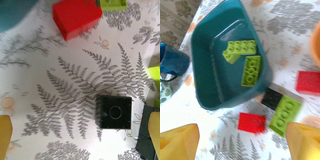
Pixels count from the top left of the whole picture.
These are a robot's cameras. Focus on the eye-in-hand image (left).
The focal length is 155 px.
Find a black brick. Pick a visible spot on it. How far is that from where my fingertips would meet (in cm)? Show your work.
Where the fingertips would meet: at (79, 121), depth ~ 9.4 cm
Black brick: at (114, 111), depth ~ 15.3 cm
Forward = object depth - fingertip depth = 15.3 - 9.4 = 5.9 cm
Right of the fingertips ~ 3.5 cm
Down from the fingertips ~ 1.2 cm
Straight-line distance = sqrt(forward**2 + right**2 + down**2) = sqrt(5.9**2 + 3.5**2 + 1.2**2) = 7.0 cm
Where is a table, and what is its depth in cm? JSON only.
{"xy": [68, 69], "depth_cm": 17.2}
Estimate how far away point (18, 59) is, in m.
0.166
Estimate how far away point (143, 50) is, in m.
0.187
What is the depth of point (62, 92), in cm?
16.8
